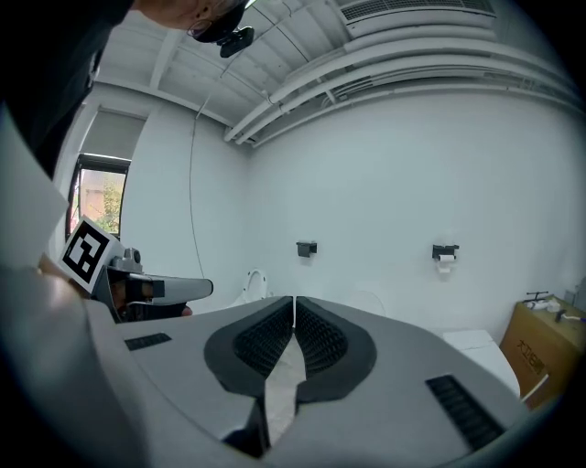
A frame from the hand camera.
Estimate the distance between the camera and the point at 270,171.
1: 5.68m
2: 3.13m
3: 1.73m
3
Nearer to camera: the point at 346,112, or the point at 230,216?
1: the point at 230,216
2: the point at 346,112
2
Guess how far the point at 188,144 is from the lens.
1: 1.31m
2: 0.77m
1
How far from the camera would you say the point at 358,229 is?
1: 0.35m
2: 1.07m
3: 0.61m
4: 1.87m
2
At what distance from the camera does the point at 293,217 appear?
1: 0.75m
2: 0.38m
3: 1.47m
3
